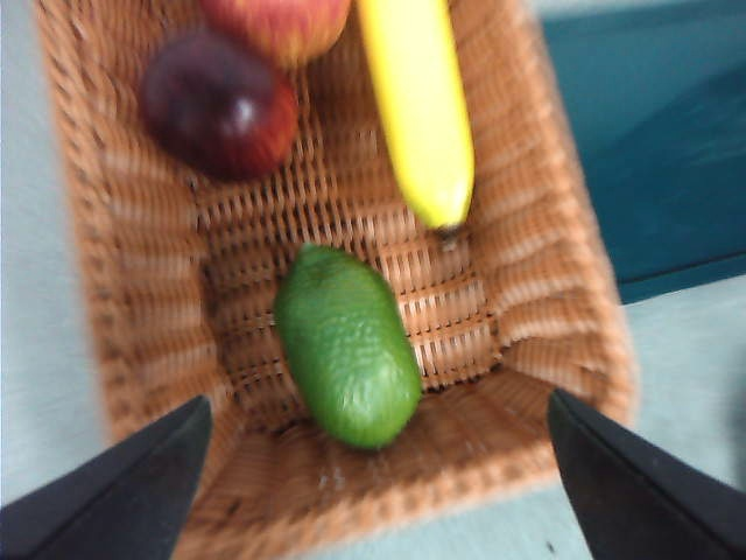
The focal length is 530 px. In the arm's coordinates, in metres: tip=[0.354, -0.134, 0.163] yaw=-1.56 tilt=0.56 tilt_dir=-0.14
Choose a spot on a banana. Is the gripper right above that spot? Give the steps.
Banana: at (417, 110)
Spot straight below the gripper: (365, 399)
Offset right in the picture ≈ 0.023 m
Offset up in the picture ≈ 0.126 m
Picture right, in the arm's axes = (cos(yaw), sin(yaw)) = (cos(-1.56), sin(-1.56)) = (0.011, -1.000)
Picture up, in the arm's axes = (-sin(yaw), cos(yaw)) = (1.000, 0.011)
Move = offset right * picture right + offset up * picture up = 0.023 * (0.011, -1.000) + 0.126 * (1.000, 0.011) = (0.126, -0.022) m
New position = tip + move = (0.354, -0.134) + (0.126, -0.022) = (0.480, -0.156) m
Distance to move = sqrt(0.126^2 + (-0.022)^2) = 0.128 m
Lined up (within 0.02 m)? 0.128 >= 0.02, so no
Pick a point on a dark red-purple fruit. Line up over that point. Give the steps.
Dark red-purple fruit: at (218, 103)
Spot straight below the gripper: (365, 399)
Offset right in the picture ≈ -0.058 m
Offset up in the picture ≈ 0.112 m
Picture right, in the arm's axes = (cos(yaw), sin(yaw)) = (cos(-1.56), sin(-1.56)) = (0.011, -1.000)
Picture up, in the arm's axes = (-sin(yaw), cos(yaw)) = (1.000, 0.011)
Move = offset right * picture right + offset up * picture up = -0.058 * (0.011, -1.000) + 0.112 * (1.000, 0.011) = (0.111, 0.059) m
New position = tip + move = (0.354, -0.134) + (0.111, 0.059) = (0.465, -0.075) m
Distance to move = sqrt(0.111^2 + 0.059^2) = 0.126 m
Lined up before the move (within 0.02 m)? 0.126 >= 0.02, so no
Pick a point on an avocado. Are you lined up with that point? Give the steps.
Avocado: at (346, 344)
Spot straight below the gripper: (365, 399)
Offset right in the picture ≈ -0.008 m
Offset up in the picture ≈ 0.021 m
Picture right, in the arm's axes = (cos(yaw), sin(yaw)) = (cos(-1.56), sin(-1.56)) = (0.011, -1.000)
Picture up, in the arm's axes = (-sin(yaw), cos(yaw)) = (1.000, 0.011)
Move = offset right * picture right + offset up * picture up = -0.008 * (0.011, -1.000) + 0.021 * (1.000, 0.011) = (0.021, 0.008) m
New position = tip + move = (0.354, -0.134) + (0.021, 0.008) = (0.375, -0.126) m
Distance to move = sqrt(0.021^2 + 0.008^2) = 0.022 m
Lined up (within 0.02 m)? 0.022 >= 0.02, so no
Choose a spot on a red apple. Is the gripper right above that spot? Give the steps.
Red apple: at (280, 22)
Spot straight below the gripper: (365, 399)
Offset right in the picture ≈ -0.035 m
Offset up in the picture ≈ 0.150 m
Picture right, in the arm's axes = (cos(yaw), sin(yaw)) = (cos(-1.56), sin(-1.56)) = (0.011, -1.000)
Picture up, in the arm's axes = (-sin(yaw), cos(yaw)) = (1.000, 0.011)
Move = offset right * picture right + offset up * picture up = -0.035 * (0.011, -1.000) + 0.150 * (1.000, 0.011) = (0.150, 0.037) m
New position = tip + move = (0.354, -0.134) + (0.150, 0.037) = (0.504, -0.097) m
Distance to move = sqrt(0.150^2 + 0.037^2) = 0.154 m
Lined up (within 0.02 m)? 0.154 >= 0.02, so no
